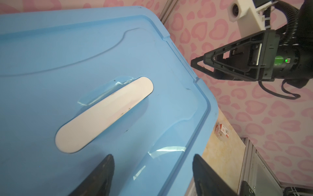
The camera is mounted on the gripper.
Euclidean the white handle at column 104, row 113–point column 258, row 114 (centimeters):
66.7
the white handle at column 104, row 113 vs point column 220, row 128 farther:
point column 220, row 128
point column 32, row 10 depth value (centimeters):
22.5
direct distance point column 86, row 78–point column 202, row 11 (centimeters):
54.7
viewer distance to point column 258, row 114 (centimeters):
50.0
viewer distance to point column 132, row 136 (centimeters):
11.7
